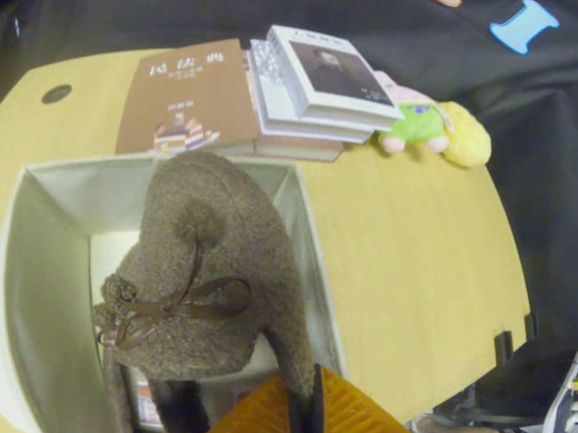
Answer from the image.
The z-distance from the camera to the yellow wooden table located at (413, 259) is 432 mm.
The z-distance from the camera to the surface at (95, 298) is 239 mm.
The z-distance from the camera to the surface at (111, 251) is 266 mm.
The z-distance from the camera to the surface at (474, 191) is 599 mm.
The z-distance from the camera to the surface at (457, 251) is 481 mm.
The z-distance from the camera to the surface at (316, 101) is 342 mm.
